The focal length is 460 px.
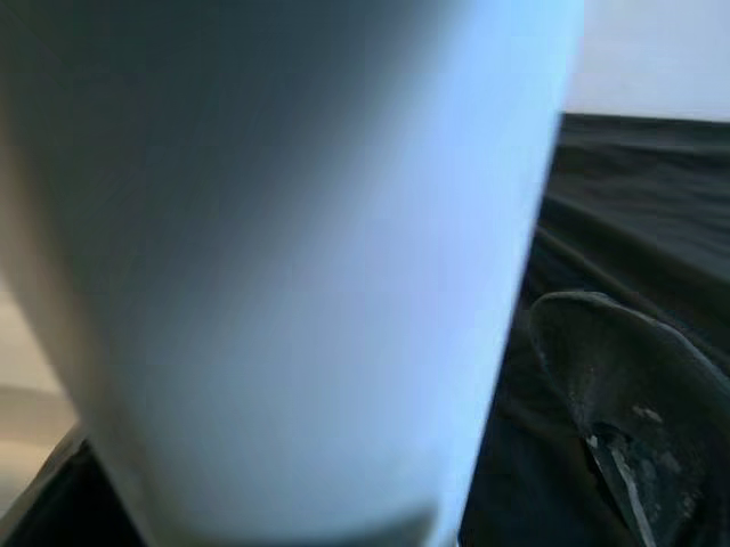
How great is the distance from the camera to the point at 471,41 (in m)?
0.071

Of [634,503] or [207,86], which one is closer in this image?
[207,86]

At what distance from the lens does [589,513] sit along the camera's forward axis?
0.076 metres

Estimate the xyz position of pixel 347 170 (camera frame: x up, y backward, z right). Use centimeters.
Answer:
(0.9, -4.5, -0.2)

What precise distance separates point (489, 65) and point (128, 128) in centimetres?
7.9

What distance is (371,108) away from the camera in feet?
0.152

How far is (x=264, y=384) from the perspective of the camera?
0.041 meters

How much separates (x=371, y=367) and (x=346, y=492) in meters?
0.012

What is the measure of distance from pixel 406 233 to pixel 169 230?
2.4 cm

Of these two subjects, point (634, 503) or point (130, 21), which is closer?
point (130, 21)

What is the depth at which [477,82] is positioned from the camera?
84 mm

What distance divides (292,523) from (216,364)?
0.053 feet

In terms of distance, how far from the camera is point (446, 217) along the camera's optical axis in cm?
6.1

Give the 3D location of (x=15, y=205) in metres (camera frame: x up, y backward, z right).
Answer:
(0.009, -0.064, -0.049)

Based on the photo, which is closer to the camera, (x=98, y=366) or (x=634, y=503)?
(x=98, y=366)

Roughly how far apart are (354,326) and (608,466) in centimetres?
5.4

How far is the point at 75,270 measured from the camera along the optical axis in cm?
5.4

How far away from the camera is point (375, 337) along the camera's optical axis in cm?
4.5

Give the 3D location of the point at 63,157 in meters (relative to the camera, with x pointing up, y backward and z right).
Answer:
(0.013, -0.056, -0.037)

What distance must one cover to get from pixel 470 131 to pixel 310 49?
0.047 metres

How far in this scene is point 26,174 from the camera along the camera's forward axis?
0.198 ft
